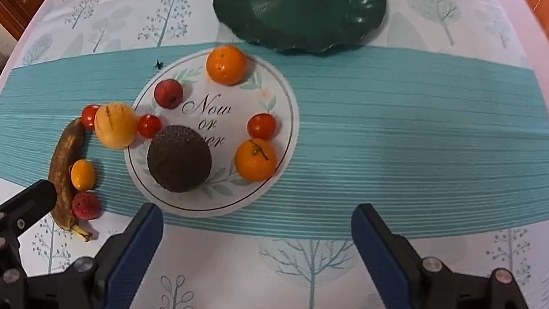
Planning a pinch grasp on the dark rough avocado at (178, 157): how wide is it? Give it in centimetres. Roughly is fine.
I'd put it at 6cm.
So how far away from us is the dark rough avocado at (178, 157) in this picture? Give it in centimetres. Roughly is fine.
23cm from the camera.
